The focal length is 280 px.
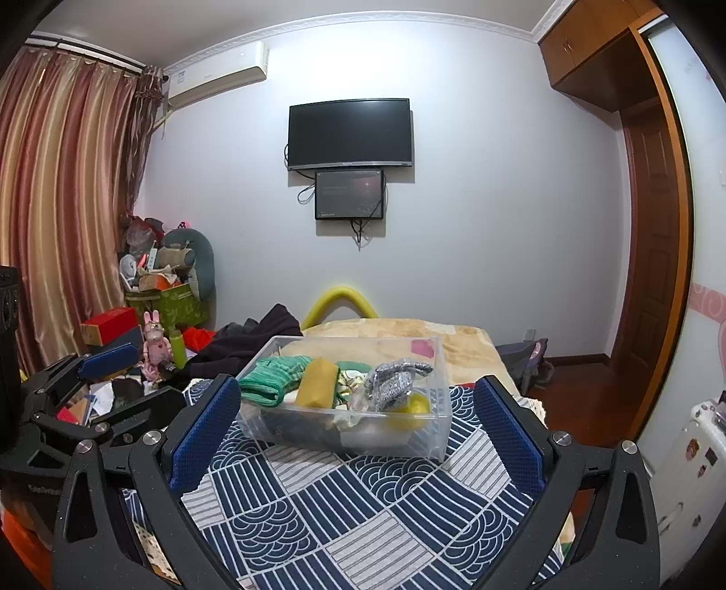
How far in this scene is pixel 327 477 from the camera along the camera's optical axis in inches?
10.06

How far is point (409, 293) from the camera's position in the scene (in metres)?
1.666

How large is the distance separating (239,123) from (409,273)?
1.512 meters

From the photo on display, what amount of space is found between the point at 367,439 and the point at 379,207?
54.77 inches

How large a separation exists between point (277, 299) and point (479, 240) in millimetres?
1320

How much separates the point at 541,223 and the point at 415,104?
3.496ft

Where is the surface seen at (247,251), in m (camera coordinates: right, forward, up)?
(-0.703, 1.717, 0.332)

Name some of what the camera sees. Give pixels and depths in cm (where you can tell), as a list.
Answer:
- TV (350, 134): 139.2 cm
- clear plastic box (438, 418)
- mustard yellow cloth (316, 378): 29.9 cm
- beige blanket (458, 349): 85.4 cm
- wooden door (652, 254)

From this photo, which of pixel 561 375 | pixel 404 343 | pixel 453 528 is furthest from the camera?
pixel 561 375

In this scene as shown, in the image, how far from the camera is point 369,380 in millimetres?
282

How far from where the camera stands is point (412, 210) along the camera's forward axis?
1531 millimetres

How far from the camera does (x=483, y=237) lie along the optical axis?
4.970ft

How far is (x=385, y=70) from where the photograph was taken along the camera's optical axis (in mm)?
1296

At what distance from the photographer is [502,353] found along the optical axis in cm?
152.8

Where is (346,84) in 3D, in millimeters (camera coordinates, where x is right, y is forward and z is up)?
(-51, 1355, 1349)

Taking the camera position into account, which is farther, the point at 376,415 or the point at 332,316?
the point at 332,316

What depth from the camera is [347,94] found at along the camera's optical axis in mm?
1374

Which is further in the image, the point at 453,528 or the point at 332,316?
the point at 332,316
